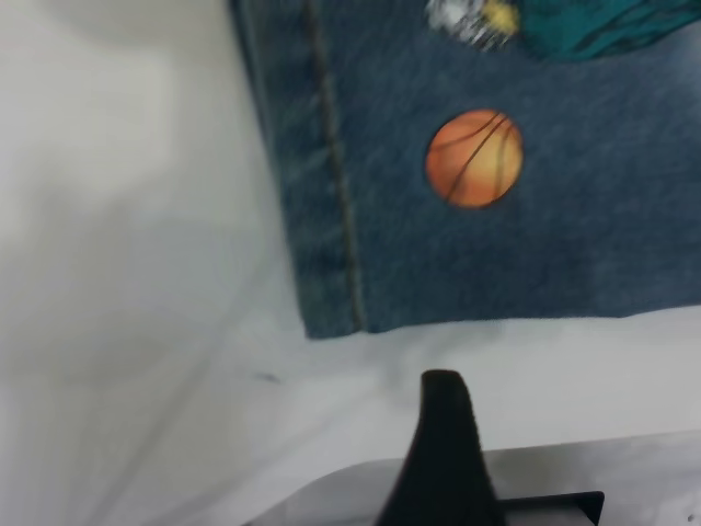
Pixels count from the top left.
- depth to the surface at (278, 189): 18.8cm
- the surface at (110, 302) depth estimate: 19.3cm
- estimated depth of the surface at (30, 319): 18.9cm
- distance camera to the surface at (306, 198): 19.0cm
